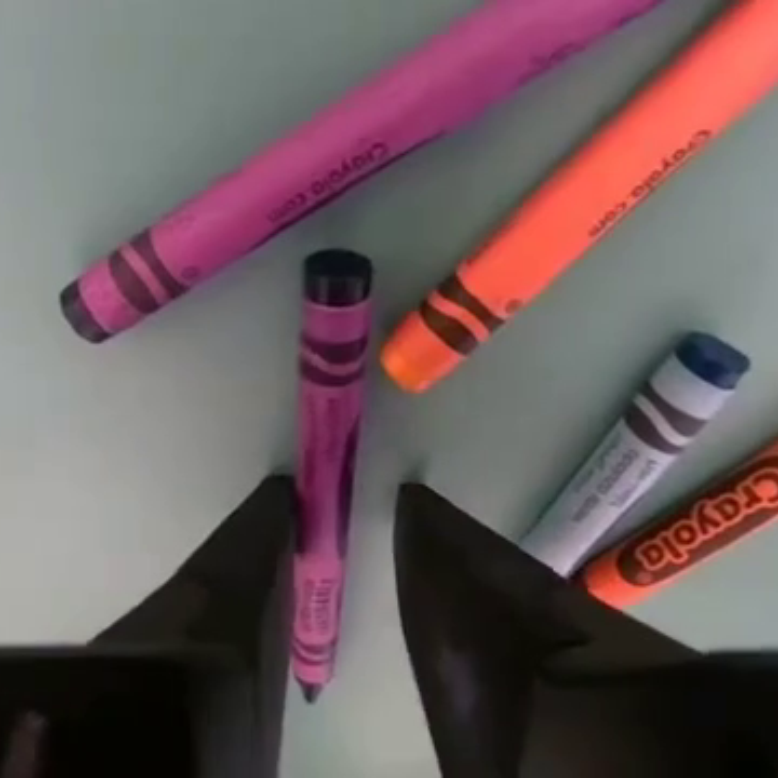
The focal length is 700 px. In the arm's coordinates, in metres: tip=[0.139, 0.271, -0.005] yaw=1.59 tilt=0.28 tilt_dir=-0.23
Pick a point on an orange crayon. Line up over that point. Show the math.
Orange crayon: pixel (768, 33)
Where the gripper would land: (353, 510)
Error right in the image ≈ 0.037 m
Error up in the image ≈ 0.068 m
Image right, in the arm's axes = (cos(yaw), sin(yaw)) = (cos(1.59), sin(1.59)) = (-0.019, 1.000)
Image up, in the arm's axes = (-sin(yaw), cos(yaw)) = (-1.000, -0.019)
Move = error right × image right + error up × image up = 0.037 × (-0.019, 1.000) + 0.068 × (-1.000, -0.019) = (-0.069, 0.036) m
Target = tip + move = (0.139, 0.271) + (-0.069, 0.036) = (0.070, 0.307) m
Distance to move = √((-0.069)² + 0.036²) = 0.078 m
Already lined up (within 0.02 m)? 0.078 ≥ 0.02, so no
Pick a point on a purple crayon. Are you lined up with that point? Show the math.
Purple crayon: pixel (519, 35)
Where the gripper would land: (353, 510)
Error right in the image ≈ 0.013 m
Error up in the image ≈ 0.068 m
Image right, in the arm's axes = (cos(yaw), sin(yaw)) = (cos(1.59), sin(1.59)) = (-0.019, 1.000)
Image up, in the arm's axes = (-sin(yaw), cos(yaw)) = (-1.000, -0.019)
Move = error right × image right + error up × image up = 0.013 × (-0.019, 1.000) + 0.068 × (-1.000, -0.019) = (-0.068, 0.012) m
Target = tip + move = (0.139, 0.271) + (-0.068, 0.012) = (0.071, 0.283) m
Distance to move = √((-0.068)² + 0.012²) = 0.069 m
Lined up (within 0.02 m)? 0.069 ≥ 0.02, so no
